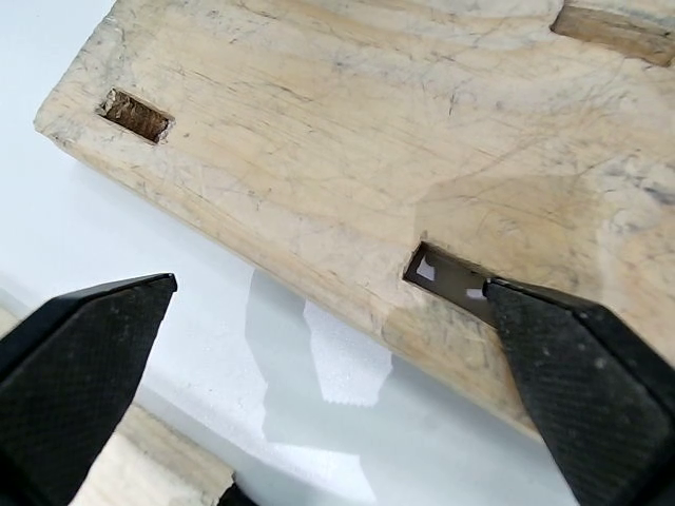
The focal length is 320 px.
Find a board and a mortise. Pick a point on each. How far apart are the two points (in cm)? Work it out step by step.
Board: at (327, 136), depth ≈ 10.2 cm
Mortise: at (122, 110), depth ≈ 11.5 cm
Gap across the image ≈ 7.5 cm
Depth gap = 11.5 - 10.2 = 1.3 cm
Total distance = √(gap across the image² + depth gap²) = √(7.5² + 1.3²) = 7.6 cm
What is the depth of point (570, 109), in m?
0.092
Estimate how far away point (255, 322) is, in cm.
12.7
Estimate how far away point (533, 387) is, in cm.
7.5
